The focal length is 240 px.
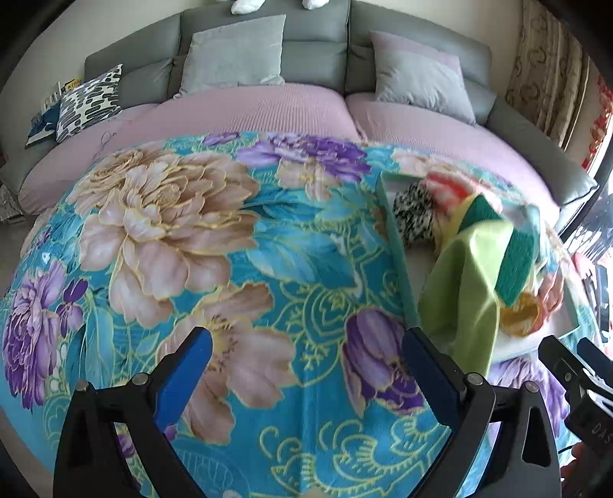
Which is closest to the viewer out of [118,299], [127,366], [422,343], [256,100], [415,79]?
[422,343]

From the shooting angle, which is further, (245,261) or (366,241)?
(366,241)

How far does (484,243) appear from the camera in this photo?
131 mm

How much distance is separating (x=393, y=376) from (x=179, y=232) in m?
0.248

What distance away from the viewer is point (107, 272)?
7.52 inches

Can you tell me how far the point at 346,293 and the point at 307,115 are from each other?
43.4 centimetres

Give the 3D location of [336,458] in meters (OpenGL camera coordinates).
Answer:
(0.021, -0.134, -0.120)

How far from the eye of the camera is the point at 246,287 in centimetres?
19.6

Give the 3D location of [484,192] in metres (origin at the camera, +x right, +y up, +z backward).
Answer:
(0.181, 0.072, -0.178)

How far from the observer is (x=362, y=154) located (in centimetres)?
34.1

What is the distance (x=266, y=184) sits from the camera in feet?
0.916

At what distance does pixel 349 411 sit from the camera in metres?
0.142

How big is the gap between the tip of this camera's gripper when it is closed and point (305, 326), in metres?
0.052

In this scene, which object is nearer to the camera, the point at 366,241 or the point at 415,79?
the point at 366,241

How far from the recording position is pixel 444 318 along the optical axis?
0.164 m

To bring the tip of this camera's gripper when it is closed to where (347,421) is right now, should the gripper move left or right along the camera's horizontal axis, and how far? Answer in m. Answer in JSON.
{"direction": "right", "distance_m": 0.030}

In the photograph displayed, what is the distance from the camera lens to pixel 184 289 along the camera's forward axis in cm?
19.3

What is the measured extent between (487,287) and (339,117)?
0.515 m

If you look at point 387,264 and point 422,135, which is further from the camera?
point 422,135

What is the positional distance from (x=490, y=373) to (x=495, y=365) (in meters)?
0.012

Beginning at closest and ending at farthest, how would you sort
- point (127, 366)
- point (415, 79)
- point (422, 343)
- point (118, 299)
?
1. point (422, 343)
2. point (127, 366)
3. point (118, 299)
4. point (415, 79)

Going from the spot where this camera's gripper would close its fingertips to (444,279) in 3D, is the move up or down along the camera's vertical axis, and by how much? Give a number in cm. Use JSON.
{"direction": "up", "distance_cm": 2.4}

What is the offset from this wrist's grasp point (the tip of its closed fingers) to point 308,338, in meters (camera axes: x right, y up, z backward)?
(0.002, -0.022, -0.045)

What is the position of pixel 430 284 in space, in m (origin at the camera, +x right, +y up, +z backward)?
(0.094, -0.015, -0.158)

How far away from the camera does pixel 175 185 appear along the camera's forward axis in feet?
0.895

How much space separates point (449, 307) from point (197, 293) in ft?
0.691

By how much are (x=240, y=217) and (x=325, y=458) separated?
0.233m
